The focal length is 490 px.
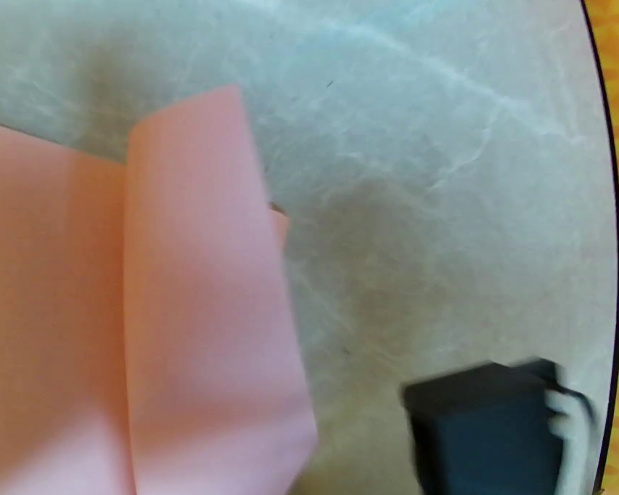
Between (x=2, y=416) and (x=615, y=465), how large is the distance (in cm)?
69.9

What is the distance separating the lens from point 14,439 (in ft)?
0.31

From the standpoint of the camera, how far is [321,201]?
0.532 ft

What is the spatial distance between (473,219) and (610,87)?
0.44 metres

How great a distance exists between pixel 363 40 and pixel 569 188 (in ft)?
0.78

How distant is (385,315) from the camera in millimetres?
183

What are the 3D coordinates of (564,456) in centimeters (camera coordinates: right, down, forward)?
(6.8, 5.3, 10.5)

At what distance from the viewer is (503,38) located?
0.27m

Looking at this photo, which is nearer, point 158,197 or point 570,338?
point 158,197

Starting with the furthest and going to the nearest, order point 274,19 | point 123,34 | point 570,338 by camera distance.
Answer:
point 570,338, point 274,19, point 123,34

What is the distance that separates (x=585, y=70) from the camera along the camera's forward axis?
15.75 inches

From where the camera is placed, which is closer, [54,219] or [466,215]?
[54,219]

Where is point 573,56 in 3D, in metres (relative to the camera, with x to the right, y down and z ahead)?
(0.246, -0.182, 0.374)

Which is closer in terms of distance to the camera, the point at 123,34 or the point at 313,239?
the point at 123,34

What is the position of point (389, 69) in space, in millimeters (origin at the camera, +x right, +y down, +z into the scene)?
(33, -73, 188)

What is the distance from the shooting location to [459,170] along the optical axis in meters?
0.22

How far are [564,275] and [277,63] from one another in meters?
0.27

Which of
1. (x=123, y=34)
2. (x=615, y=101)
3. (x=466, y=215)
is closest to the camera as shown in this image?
(x=123, y=34)

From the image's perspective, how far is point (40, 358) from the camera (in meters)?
0.10

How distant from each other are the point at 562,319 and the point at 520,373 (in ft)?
0.79

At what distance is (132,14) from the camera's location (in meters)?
0.12

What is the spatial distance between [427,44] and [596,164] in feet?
0.94

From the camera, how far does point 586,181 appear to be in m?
0.37
